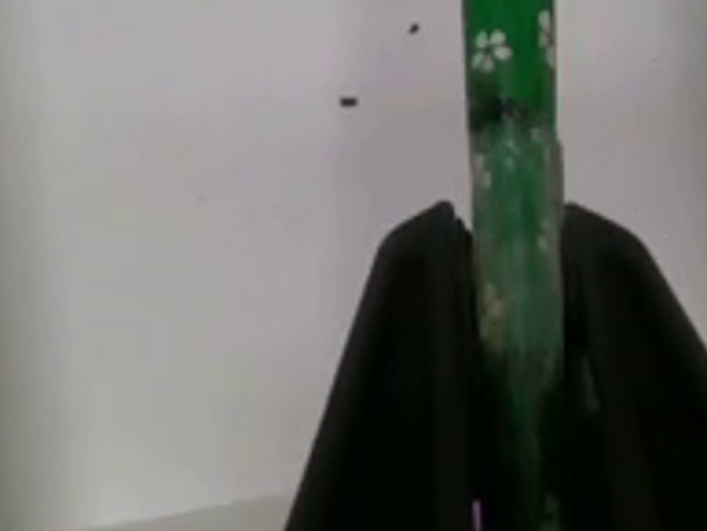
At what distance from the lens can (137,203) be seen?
319 millimetres

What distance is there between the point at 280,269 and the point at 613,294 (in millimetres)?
212

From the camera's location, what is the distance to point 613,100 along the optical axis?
335mm

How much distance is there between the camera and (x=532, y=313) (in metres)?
0.111

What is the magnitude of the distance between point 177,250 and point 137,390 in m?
0.038

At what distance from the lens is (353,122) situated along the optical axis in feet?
1.066

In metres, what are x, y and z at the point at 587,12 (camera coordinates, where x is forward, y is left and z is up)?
(0.335, -0.066, 0.071)

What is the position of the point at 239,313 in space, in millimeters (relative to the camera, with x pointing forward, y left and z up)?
(320, 31, -13)

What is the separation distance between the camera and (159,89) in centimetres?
32.0

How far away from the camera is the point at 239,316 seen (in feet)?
1.051

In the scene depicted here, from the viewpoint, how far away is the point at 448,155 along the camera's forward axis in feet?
1.074

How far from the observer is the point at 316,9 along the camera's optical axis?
12.80 inches

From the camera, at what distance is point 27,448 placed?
31.3cm

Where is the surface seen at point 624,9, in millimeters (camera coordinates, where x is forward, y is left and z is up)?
(337, -77, 73)
